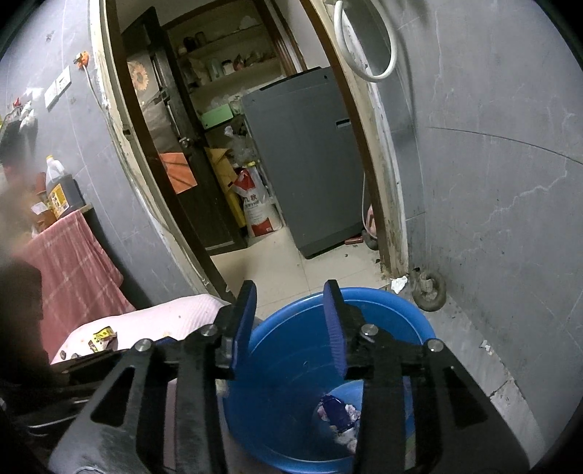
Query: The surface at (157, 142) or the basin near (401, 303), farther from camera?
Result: The surface at (157, 142).
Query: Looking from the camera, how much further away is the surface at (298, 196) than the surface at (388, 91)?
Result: Around 0.506 m.
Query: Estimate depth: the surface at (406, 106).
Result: Around 0.521 m.
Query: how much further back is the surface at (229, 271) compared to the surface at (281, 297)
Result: Around 0.373 m.
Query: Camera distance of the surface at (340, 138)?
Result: Around 0.932 m.
